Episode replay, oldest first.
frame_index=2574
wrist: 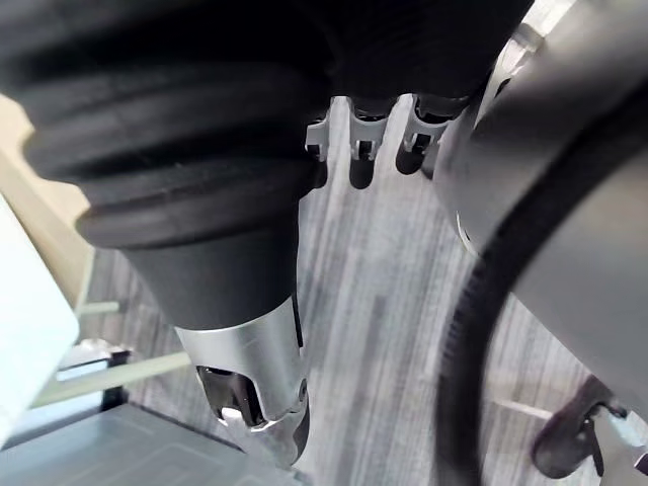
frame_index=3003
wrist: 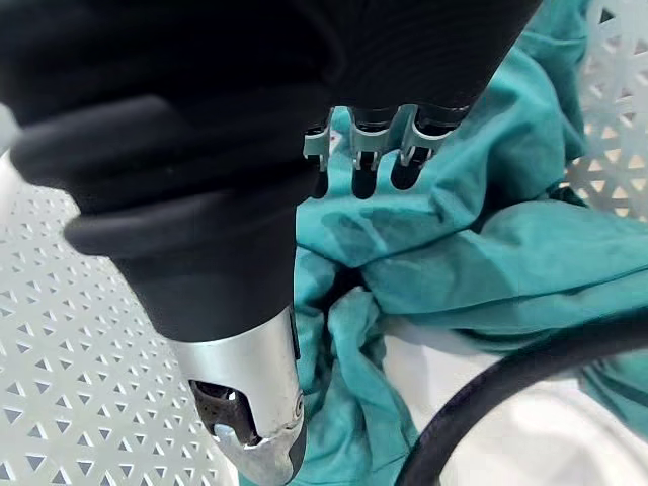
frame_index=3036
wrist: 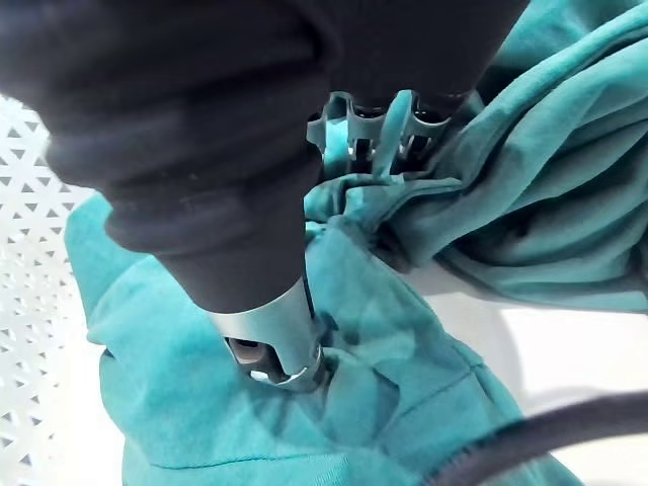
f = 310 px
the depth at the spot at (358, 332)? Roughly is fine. It's roughly 5 inches from the lens.
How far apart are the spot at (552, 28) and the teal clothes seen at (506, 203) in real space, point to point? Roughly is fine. Just about 3 inches.
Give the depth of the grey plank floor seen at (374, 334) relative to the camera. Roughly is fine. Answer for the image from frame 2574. Close to 23 inches.
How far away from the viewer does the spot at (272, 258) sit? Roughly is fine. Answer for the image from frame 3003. 3 inches.
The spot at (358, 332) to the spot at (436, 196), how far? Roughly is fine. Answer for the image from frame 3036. Just about 3 inches.
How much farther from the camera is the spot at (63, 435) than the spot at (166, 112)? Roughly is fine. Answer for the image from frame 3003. Around 3 inches, I think.
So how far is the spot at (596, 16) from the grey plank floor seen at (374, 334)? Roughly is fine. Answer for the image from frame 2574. About 22 inches, straight-line.
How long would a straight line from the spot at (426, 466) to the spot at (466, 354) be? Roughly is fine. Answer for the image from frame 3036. That's roughly 2 inches.
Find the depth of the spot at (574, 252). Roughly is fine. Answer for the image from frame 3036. Somewhere near 5 inches.
